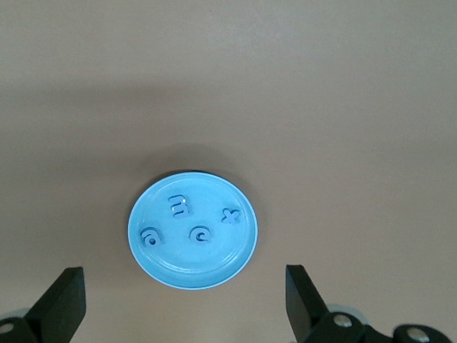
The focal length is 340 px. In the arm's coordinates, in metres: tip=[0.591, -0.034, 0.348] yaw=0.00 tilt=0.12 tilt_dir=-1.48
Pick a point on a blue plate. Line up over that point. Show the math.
Blue plate: pixel (192, 230)
Where the gripper would land: (195, 132)
Gap right in the picture ≈ -0.007 m
Gap up in the picture ≈ -0.156 m
Picture right, in the arm's axes = (cos(yaw), sin(yaw)) = (cos(0.00), sin(0.00)) = (1.000, 0.000)
Picture up, in the arm's axes = (-sin(yaw), cos(yaw)) = (0.000, 1.000)
Move = gap right × picture right + gap up × picture up = -0.007 × (1.000, 0.000) + (-0.156) × (0.000, 1.000) = (-0.007, -0.156) m
Target = tip + move = (0.591, -0.034) + (-0.007, -0.156) = (0.584, -0.190) m
Distance to move = √((-0.007)² + (-0.156)²) = 0.156 m
Lined up before moving (within 0.02 m)? 0.156 ≥ 0.02, so no
